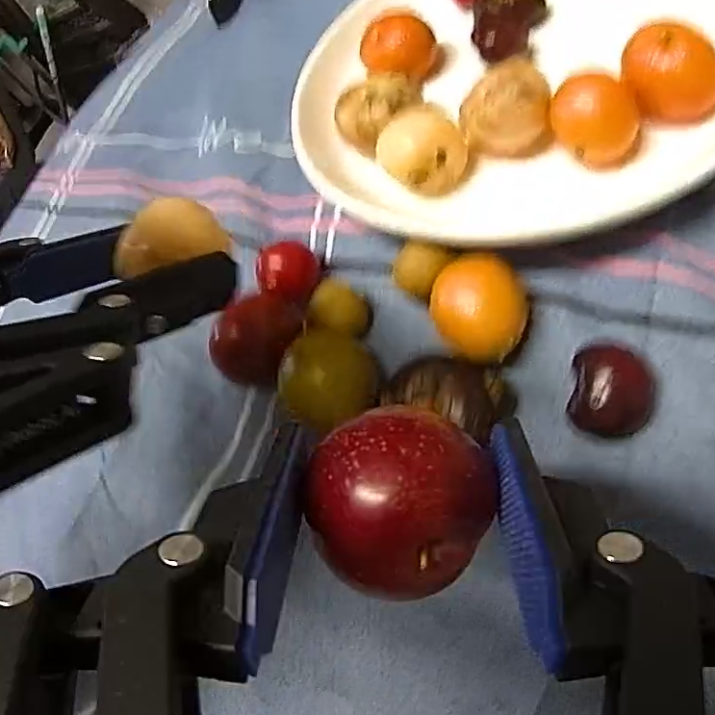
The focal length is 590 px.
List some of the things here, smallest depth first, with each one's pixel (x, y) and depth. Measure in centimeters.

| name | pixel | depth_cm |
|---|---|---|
| dark brown fruit | [471, 396] | 19.7 |
| green round fruit | [326, 378] | 21.5 |
| green round fruit | [334, 305] | 24.5 |
| red cherry tomato | [290, 270] | 26.2 |

